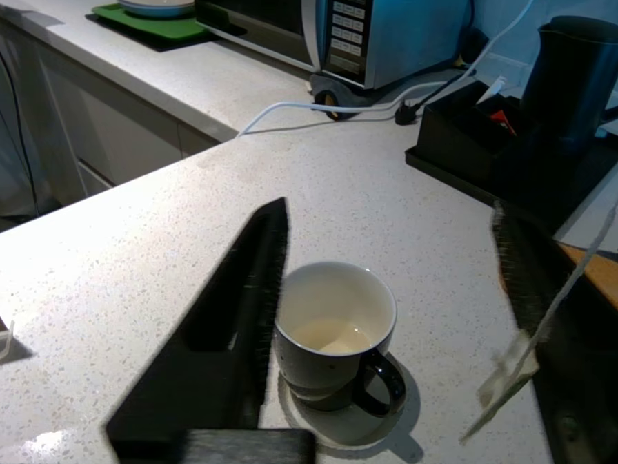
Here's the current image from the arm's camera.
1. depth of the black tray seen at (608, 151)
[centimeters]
69.4 cm
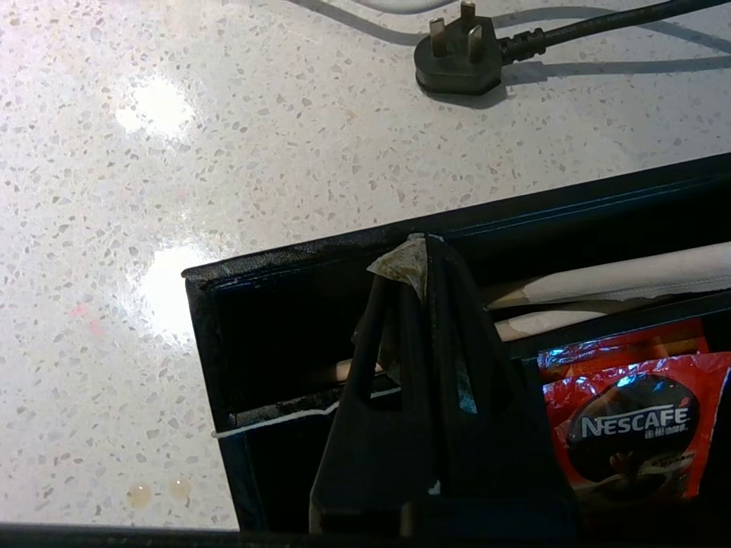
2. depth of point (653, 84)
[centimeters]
24.3 cm
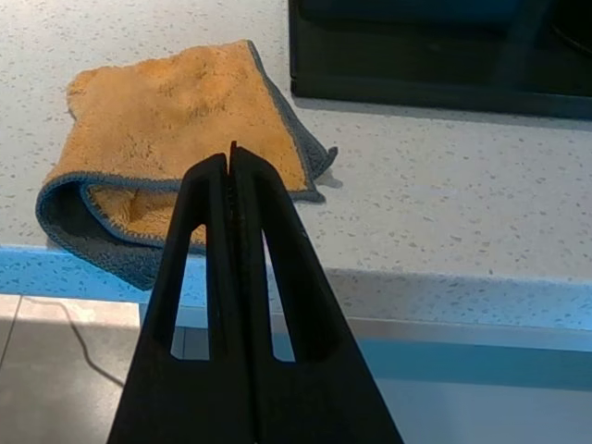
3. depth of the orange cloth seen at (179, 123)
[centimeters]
32.1 cm
